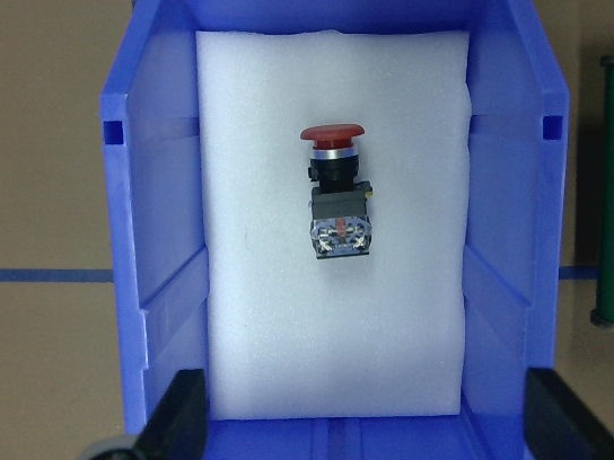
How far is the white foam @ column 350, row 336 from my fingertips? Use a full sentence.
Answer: The separation between the fingertips and the white foam @ column 350, row 336 measures 19.5 cm.
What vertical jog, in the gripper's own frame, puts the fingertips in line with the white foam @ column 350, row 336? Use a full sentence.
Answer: For the arm to point straight at the white foam @ column 350, row 336, its up/down shift in the end effector's frame is 6.1 cm down.
